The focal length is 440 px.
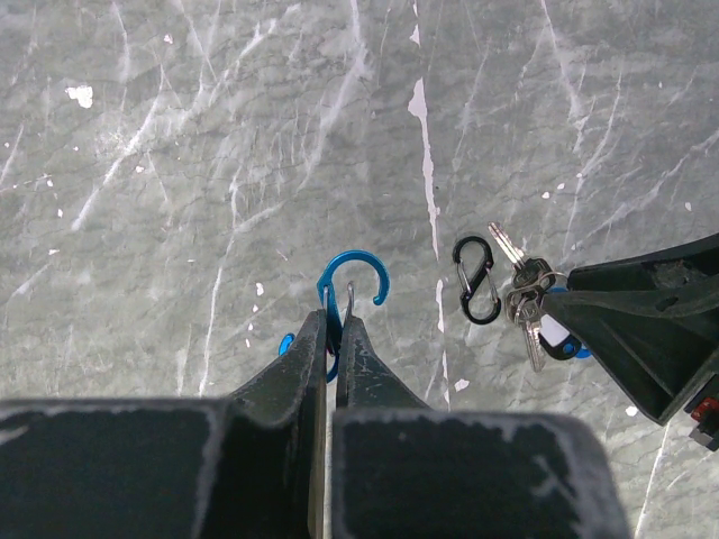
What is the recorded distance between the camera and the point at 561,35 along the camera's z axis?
0.253 meters

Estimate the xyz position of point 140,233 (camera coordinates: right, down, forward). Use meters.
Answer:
(-0.116, -0.021, 0.234)

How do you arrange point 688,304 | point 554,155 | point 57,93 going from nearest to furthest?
point 688,304 → point 57,93 → point 554,155

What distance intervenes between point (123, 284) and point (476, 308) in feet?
0.647

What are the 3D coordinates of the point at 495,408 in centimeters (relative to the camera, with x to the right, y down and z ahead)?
(8.2, 8.1, 26.2)

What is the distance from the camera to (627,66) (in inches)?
10.18

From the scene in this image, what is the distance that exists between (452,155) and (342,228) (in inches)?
2.97

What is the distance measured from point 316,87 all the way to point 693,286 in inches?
7.88

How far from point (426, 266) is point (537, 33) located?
0.149m

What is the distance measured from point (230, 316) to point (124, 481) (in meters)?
0.213

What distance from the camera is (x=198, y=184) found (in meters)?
0.236

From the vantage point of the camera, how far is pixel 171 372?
24.0cm

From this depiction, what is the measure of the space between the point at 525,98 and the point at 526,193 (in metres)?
0.055

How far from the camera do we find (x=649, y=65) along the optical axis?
0.260 metres

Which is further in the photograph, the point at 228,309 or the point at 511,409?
the point at 511,409

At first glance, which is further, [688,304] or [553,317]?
[553,317]

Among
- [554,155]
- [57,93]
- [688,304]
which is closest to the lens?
[688,304]

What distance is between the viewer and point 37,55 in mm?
223

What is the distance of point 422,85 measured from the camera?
0.246 meters

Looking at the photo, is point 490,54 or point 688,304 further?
point 490,54

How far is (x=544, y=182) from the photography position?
257mm

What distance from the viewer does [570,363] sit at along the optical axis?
0.871 feet

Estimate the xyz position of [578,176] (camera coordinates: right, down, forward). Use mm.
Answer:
(130, -57, 259)
